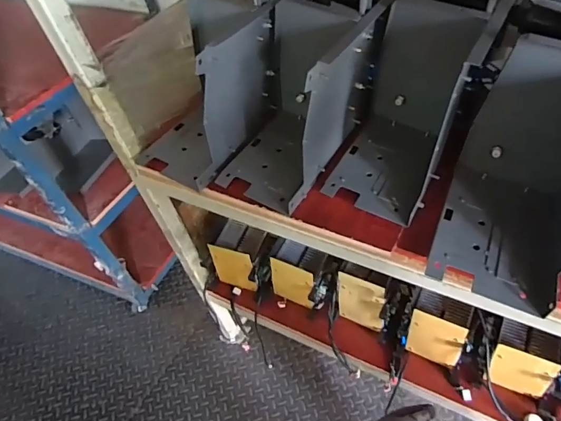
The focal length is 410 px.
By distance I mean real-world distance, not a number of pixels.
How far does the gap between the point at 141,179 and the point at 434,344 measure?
76.0 centimetres

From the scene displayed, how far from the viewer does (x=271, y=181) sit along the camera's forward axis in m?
0.767

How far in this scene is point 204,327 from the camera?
1.735m

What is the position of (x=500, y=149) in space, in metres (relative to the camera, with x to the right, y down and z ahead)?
(0.363, -0.101, 0.634)

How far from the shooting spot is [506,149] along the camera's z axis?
62.8 cm

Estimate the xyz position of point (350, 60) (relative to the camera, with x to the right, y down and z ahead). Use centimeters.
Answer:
(11.9, -25.2, 66.7)

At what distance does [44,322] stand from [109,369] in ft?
1.400

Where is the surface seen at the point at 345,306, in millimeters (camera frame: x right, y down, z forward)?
(171, 246, 1051)

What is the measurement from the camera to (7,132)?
1.080 meters

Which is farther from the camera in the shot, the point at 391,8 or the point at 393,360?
the point at 393,360

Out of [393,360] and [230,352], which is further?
[230,352]

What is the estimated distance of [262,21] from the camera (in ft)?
2.421

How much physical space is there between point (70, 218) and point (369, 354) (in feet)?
3.133

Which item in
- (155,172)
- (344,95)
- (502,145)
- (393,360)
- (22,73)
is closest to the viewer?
(502,145)

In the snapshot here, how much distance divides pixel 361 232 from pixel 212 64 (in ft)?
1.184

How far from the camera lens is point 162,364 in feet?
5.457

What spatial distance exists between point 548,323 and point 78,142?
1.637 meters

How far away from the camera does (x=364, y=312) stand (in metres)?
1.045

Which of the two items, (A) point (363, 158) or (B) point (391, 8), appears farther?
(A) point (363, 158)

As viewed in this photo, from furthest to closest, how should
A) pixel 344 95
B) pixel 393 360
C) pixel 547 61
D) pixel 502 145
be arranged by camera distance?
pixel 393 360 > pixel 344 95 > pixel 502 145 > pixel 547 61

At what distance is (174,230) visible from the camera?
105.1 cm

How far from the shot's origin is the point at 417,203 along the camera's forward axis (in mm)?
662

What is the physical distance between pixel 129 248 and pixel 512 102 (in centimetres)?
166.9
